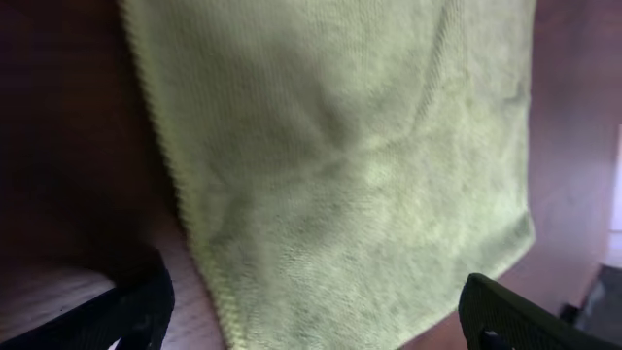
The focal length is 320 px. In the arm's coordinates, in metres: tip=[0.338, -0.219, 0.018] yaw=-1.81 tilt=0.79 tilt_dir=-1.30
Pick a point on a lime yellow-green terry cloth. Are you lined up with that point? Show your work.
Lime yellow-green terry cloth: at (340, 106)
Where the gripper would land if it went straight down: (260, 260)
Offset right in the image ≈ 0.039 m
Offset up in the image ≈ 0.059 m
Image right, in the arm's axes = (cos(yaw), sin(yaw)) = (cos(-1.81), sin(-1.81)) = (-0.237, -0.972)
Image up, in the arm's axes = (-sin(yaw), cos(yaw)) = (0.972, -0.237)
Move = offset right × image right + offset up × image up = 0.039 × (-0.237, -0.972) + 0.059 × (0.972, -0.237) = (0.048, -0.052) m
New position = tip + move = (0.338, -0.219) + (0.048, -0.052) = (0.386, -0.271) m
Length of the move = √(0.048² + (-0.052)²) = 0.071 m
Lined up (within 0.02 m)? 0.071 ≥ 0.02, so no
